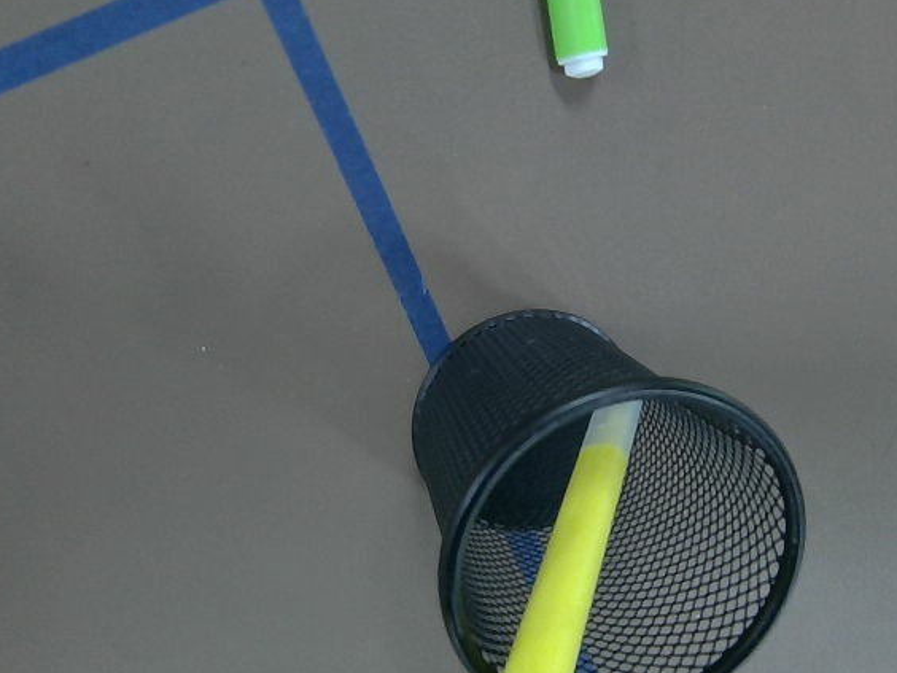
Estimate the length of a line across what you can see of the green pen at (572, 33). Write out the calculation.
Real span ≈ 1.5 cm
Opposite edges: (552, 36), (604, 29)
Apparent span = sqrt((604 - 552)^2 + (36 - 29)^2) = 52 px
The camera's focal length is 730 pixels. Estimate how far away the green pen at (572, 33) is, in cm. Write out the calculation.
Distance = focal length * real span / apparent span = 730 * 1.5 / 52 = 21.1 cm
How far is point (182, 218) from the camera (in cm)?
21.9
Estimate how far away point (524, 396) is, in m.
0.185
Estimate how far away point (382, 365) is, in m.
0.244
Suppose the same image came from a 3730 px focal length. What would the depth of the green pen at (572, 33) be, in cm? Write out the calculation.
Distance = focal length * real span / apparent span = 3730 * 1.5 / 52 = 107.6 cm
